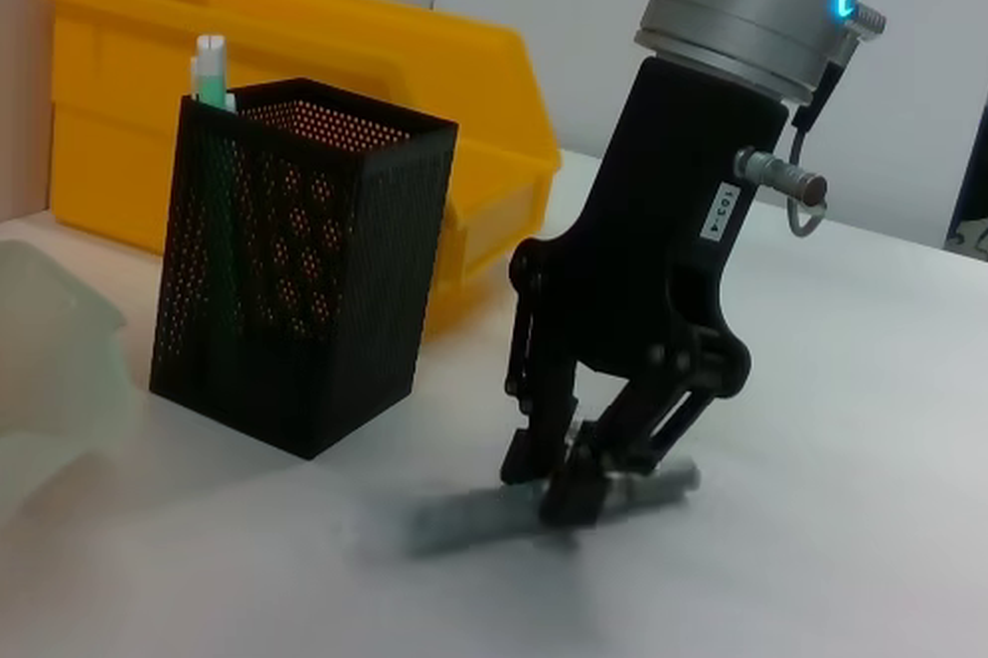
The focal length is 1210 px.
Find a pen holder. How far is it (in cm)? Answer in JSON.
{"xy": [307, 191], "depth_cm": 38.8}
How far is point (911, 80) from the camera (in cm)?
83.2
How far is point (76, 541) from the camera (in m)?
0.35
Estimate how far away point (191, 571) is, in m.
0.34
